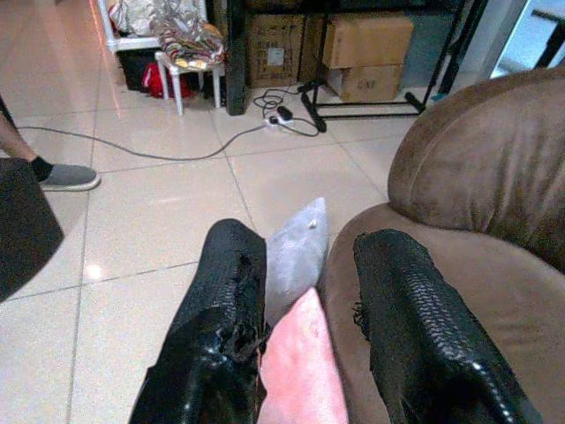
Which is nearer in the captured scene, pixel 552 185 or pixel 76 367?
pixel 552 185

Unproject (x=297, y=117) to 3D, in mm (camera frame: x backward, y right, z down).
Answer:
(-1889, 70, -479)

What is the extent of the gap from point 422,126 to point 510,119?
158 mm

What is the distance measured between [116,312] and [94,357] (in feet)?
0.431

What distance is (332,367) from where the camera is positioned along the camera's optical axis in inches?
22.75

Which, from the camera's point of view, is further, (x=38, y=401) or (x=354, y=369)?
(x=38, y=401)

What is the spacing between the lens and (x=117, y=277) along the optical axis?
44.01 inches

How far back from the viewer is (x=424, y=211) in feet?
2.554

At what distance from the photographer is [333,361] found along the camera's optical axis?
1.924 feet

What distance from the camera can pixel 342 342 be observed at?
59.3 centimetres

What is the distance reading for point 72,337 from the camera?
97.7cm

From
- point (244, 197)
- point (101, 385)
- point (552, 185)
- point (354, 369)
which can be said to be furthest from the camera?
point (244, 197)

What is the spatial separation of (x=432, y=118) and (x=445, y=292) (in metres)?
0.739

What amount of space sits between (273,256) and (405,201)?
0.315 metres

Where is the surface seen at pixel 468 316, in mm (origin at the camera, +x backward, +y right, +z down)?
(-64, 33, 19)

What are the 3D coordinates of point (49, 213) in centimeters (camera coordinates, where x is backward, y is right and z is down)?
(-116.6, -76.4, 1.2)

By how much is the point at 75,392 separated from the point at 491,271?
986 millimetres

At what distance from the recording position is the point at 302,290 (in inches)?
27.40

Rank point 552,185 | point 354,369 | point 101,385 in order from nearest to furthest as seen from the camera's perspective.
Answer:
1. point 354,369
2. point 552,185
3. point 101,385

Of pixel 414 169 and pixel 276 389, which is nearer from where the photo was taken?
pixel 276 389

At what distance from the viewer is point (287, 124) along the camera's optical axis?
182.4 centimetres

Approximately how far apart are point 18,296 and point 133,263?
325 mm

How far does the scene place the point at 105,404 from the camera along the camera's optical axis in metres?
0.863
